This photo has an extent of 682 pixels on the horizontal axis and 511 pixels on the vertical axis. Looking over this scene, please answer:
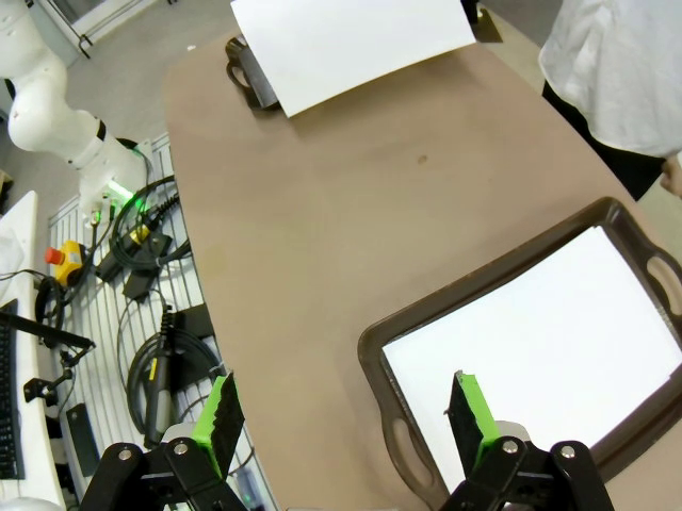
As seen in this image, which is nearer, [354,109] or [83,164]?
[354,109]

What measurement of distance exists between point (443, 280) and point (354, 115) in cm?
30.3

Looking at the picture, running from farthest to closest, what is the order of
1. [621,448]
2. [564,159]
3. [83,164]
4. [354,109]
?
[83,164]
[354,109]
[564,159]
[621,448]

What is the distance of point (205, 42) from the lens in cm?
233.6

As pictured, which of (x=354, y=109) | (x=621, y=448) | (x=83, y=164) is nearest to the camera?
(x=621, y=448)

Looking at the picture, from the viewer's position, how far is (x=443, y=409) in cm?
38.6

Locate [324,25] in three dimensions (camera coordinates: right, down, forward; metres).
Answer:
(-0.025, -0.335, 0.466)

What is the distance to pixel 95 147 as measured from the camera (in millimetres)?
660

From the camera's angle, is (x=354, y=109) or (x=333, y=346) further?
(x=354, y=109)

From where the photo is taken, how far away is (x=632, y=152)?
0.570 m

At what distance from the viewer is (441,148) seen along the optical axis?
1.700ft

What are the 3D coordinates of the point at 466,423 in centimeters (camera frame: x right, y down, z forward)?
(3.9, 5.0, 11.0)

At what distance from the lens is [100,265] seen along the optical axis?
73.6 centimetres

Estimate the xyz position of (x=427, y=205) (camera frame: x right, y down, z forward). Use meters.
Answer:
(0.111, -0.076, 0.489)

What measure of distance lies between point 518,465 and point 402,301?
36.8 centimetres

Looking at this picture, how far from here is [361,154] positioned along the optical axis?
0.543 meters

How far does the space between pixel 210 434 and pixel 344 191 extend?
45.3 cm

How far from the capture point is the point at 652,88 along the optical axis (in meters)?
0.421

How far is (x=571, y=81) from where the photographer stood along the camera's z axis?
0.559 m

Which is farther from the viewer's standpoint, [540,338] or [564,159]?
[564,159]

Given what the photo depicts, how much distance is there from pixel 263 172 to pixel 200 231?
0.131 m

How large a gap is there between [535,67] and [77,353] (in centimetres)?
221.9

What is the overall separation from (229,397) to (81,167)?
79.2 centimetres
